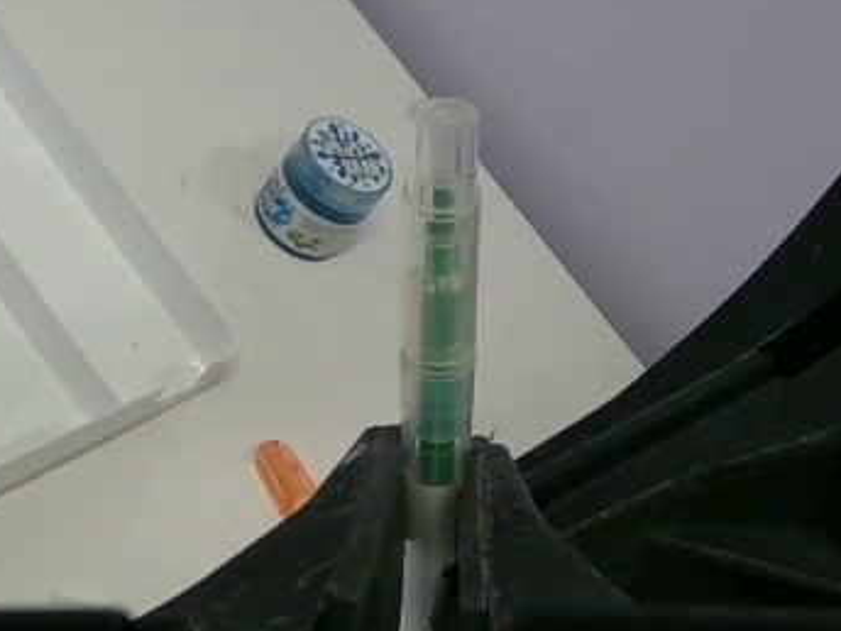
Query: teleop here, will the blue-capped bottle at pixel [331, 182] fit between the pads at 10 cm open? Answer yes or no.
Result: yes
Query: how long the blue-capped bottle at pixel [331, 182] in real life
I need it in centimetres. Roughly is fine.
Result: approx. 9 cm
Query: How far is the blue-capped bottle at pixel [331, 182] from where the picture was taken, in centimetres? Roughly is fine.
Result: approx. 58 cm
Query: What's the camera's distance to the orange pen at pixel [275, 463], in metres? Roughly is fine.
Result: approx. 0.52 m
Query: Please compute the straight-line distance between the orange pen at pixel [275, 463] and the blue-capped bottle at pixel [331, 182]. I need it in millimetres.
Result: approx. 176 mm
